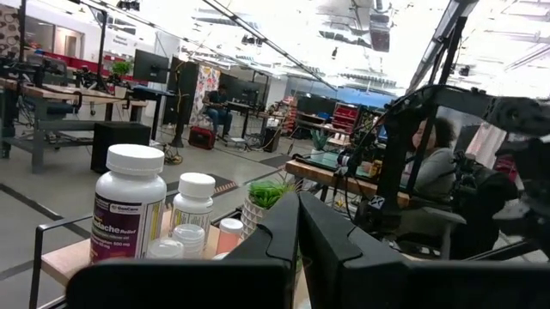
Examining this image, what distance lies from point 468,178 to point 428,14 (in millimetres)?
3339

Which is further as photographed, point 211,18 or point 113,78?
point 211,18

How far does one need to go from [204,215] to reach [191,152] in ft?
15.74

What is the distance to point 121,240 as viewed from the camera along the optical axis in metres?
0.26

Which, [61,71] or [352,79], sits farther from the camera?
[352,79]

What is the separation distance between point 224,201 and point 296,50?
3636 mm

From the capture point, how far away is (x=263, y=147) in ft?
19.78

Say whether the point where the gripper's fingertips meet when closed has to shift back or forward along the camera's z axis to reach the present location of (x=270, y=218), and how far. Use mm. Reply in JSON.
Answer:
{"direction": "back", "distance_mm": 30}

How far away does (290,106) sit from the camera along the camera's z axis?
5.83 meters

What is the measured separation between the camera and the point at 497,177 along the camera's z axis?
165.9cm

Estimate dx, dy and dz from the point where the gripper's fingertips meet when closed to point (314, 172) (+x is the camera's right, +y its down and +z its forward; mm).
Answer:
(234, 85, 1675)

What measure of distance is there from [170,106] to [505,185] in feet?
15.03

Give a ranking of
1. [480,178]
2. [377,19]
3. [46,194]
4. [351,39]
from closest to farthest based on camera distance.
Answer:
1. [480,178]
2. [46,194]
3. [377,19]
4. [351,39]

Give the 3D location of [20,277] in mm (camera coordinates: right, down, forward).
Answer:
(-1407, 664, 1513)

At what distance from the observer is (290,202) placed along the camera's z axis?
0.09 metres

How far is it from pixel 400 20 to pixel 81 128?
457.1 cm

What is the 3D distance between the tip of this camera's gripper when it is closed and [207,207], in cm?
25.6

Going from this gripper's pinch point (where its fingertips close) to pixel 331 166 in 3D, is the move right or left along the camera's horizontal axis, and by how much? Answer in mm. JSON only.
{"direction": "right", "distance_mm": 355}

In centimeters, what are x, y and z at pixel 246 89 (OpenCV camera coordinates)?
(-64.0, -140.2, 582.2)

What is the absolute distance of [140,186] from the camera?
0.855 feet

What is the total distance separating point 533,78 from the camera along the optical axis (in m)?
4.43

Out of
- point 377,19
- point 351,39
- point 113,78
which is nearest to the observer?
point 113,78

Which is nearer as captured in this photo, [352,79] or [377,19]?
[377,19]

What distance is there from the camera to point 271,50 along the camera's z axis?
567.1 centimetres

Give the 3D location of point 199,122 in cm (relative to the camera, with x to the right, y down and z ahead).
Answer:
(-156.0, -69.7, 564.0)

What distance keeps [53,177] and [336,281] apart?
3.56 metres

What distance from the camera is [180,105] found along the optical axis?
15.543ft
